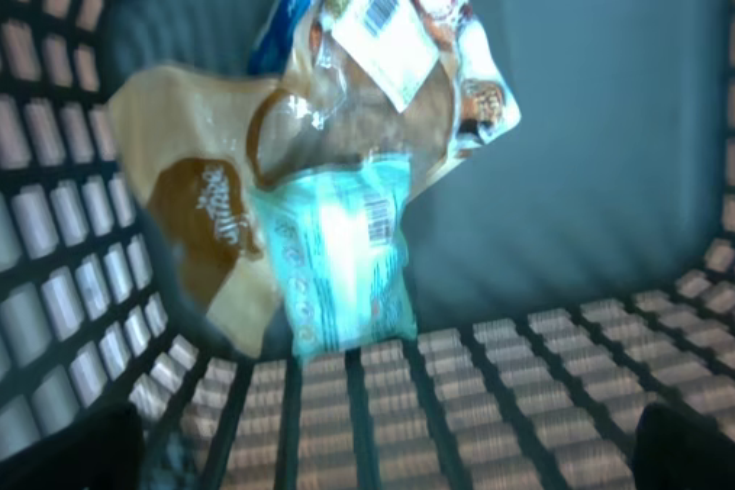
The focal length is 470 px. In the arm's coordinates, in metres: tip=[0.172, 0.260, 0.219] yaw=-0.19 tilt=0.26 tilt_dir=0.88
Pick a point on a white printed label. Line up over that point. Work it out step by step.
White printed label: pixel (366, 29)
Where the gripper would land: (339, 238)
Offset right in the image ≈ 0.013 m
Offset up in the image ≈ 0.113 m
Image right, in the arm's axes = (cos(yaw), sin(yaw)) = (cos(-0.19), sin(-0.19)) = (0.982, -0.189)
Image up, in the arm's axes = (-sin(yaw), cos(yaw)) = (0.189, 0.982)
Move = offset right × image right + offset up × image up = 0.013 × (0.982, -0.189) + 0.113 × (0.189, 0.982) = (0.034, 0.109) m
Target = tip + move = (0.172, 0.260) + (0.034, 0.109) = (0.206, 0.369) m
Distance to move = √(0.034² + 0.109²) = 0.114 m
Lined up to begin with (within 0.02 m)? 0.114 ≥ 0.02, so no
